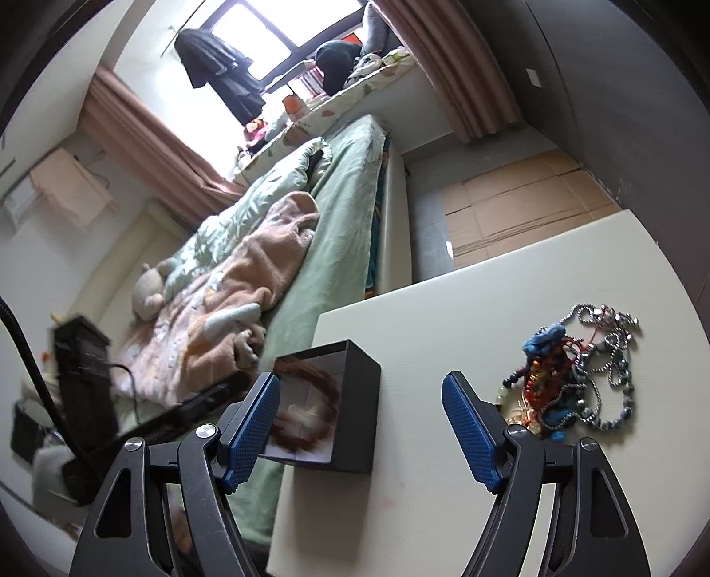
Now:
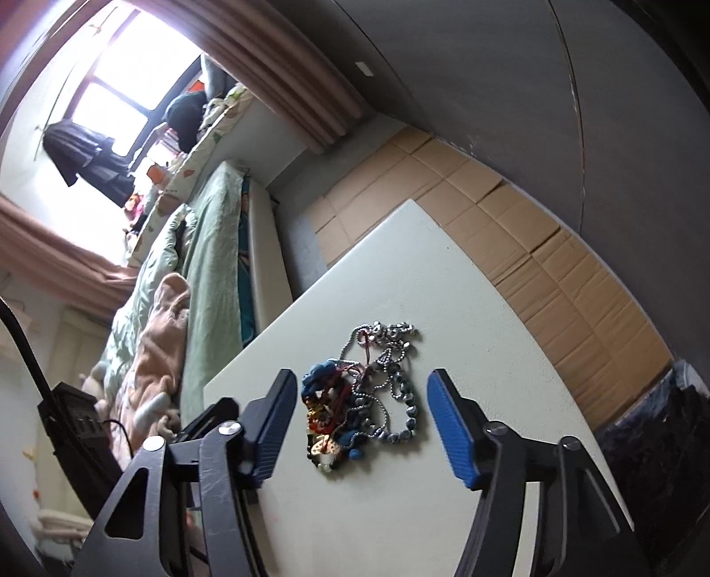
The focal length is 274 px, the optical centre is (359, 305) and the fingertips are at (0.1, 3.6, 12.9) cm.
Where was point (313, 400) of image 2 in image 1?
[540, 363]
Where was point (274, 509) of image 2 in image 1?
[392, 490]
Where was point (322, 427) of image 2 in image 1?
[535, 398]
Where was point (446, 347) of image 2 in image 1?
[666, 350]
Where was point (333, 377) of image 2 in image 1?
[559, 346]
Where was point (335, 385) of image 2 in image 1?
[559, 355]
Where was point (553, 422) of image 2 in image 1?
out of view
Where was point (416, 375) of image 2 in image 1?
[633, 368]
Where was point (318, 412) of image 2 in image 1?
[537, 380]
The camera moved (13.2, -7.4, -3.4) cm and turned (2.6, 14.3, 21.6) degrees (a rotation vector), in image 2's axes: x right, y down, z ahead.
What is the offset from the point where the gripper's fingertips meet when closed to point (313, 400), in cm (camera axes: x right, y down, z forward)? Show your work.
Match in image 1: (540, 363)
Lens distortion: too large to triangulate
Depth ≈ 22.4 cm
Right of the camera ≈ -3.9 cm
Down from the camera ≈ 8.2 cm
From the fingertips = (right, down, depth) - fingertips = (-3.9, 8.2, 22.4) - (0.1, 3.6, 12.9) = (-4.0, 4.6, 9.5) cm
Would closing now pinch that exact spot? no
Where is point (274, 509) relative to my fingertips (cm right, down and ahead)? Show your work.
Match in image 1: (392, 490)
Lens distortion: too large to triangulate
Depth ≈ 22.8 cm
Right of the camera ≈ -9.3 cm
Down from the camera ≈ 22.4 cm
From the fingertips = (right, down, depth) - fingertips = (-9.3, 22.4, 22.8) - (0.1, 3.6, 12.9) = (-9.4, 18.8, 9.9) cm
Would closing now pinch that exact spot? no
